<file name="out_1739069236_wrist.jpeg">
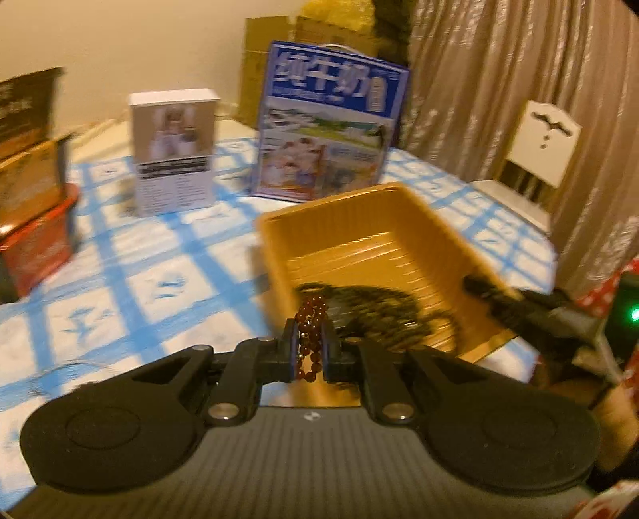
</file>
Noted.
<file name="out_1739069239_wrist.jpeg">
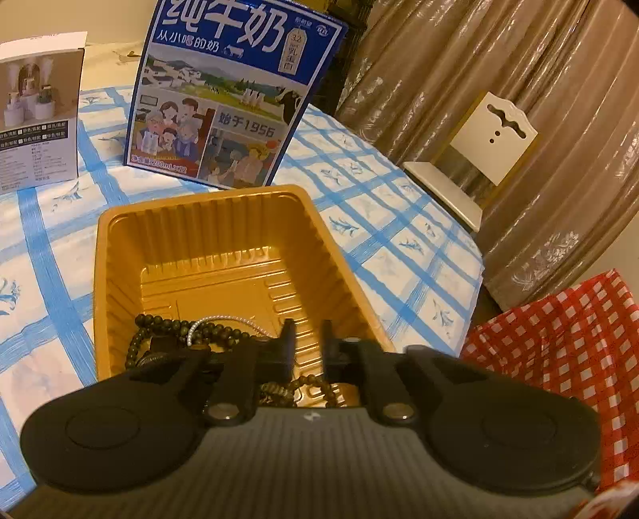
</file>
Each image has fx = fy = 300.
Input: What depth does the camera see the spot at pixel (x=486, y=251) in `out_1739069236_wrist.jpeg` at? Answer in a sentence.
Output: The range from the camera to the spot at pixel (x=486, y=251) in `out_1739069236_wrist.jpeg` is 0.524 m.
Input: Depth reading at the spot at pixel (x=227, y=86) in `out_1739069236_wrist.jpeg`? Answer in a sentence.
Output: The spot at pixel (x=227, y=86) in `out_1739069236_wrist.jpeg` sits 1.127 m from the camera.
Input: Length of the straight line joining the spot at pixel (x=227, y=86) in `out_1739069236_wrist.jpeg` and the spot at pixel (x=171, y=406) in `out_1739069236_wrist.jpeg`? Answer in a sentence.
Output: The straight-line distance between the spot at pixel (x=227, y=86) in `out_1739069236_wrist.jpeg` and the spot at pixel (x=171, y=406) in `out_1739069236_wrist.jpeg` is 1.361 m.
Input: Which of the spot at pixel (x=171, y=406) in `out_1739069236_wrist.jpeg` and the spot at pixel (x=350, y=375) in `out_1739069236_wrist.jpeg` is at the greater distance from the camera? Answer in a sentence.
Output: Depth comparison of the spot at pixel (x=171, y=406) in `out_1739069236_wrist.jpeg` and the spot at pixel (x=350, y=375) in `out_1739069236_wrist.jpeg`: the farther is the spot at pixel (x=350, y=375) in `out_1739069236_wrist.jpeg`.
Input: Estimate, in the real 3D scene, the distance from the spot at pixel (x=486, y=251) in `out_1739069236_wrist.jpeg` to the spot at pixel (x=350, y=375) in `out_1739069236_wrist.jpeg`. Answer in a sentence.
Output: Taking depth into account, the spot at pixel (x=486, y=251) in `out_1739069236_wrist.jpeg` and the spot at pixel (x=350, y=375) in `out_1739069236_wrist.jpeg` are 0.549 m apart.
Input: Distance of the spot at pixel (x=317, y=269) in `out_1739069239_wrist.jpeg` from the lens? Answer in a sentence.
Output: The spot at pixel (x=317, y=269) in `out_1739069239_wrist.jpeg` appears at a camera distance of 0.284 m.
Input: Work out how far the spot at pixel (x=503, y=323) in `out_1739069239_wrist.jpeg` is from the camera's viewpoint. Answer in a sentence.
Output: The spot at pixel (x=503, y=323) in `out_1739069239_wrist.jpeg` is at a depth of 0.728 m.
